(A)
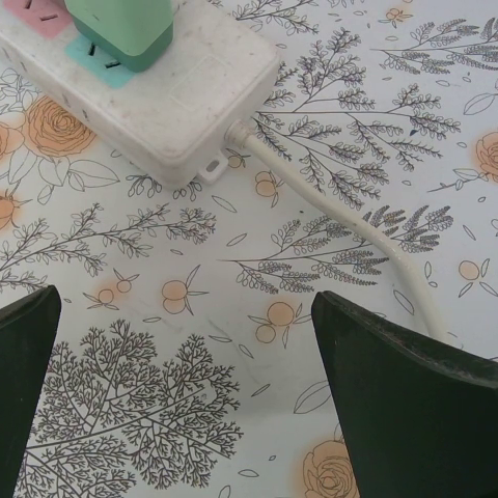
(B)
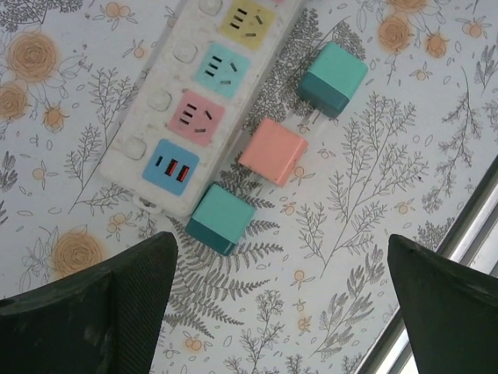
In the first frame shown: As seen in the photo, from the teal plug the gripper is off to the right.
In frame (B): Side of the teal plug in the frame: right.
